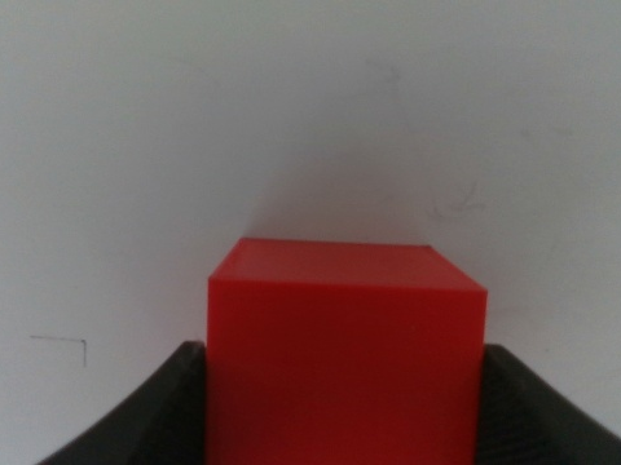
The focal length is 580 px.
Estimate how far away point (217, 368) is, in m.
0.109
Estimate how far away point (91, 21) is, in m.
0.154
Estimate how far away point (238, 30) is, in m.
0.155
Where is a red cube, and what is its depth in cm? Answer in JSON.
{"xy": [347, 320], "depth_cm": 10.9}
